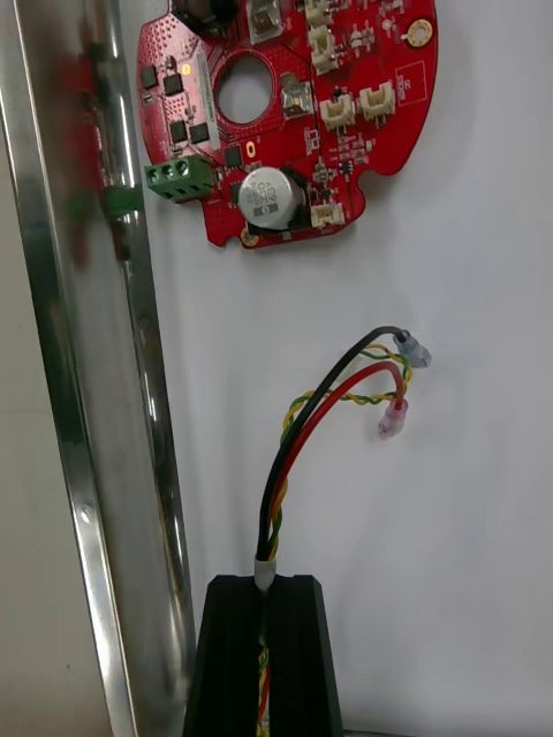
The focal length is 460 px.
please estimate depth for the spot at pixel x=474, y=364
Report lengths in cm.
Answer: Approx. 14.5 cm.
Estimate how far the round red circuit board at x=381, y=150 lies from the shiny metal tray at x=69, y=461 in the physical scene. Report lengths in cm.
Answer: Approx. 13.1 cm.
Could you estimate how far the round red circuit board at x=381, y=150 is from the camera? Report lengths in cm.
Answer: Approx. 12.4 cm.
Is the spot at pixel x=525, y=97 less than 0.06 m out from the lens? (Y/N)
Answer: N.
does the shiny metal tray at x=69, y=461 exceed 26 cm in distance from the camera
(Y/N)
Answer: N.
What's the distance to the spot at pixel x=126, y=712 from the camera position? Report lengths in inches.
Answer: Approx. 6.3 in.
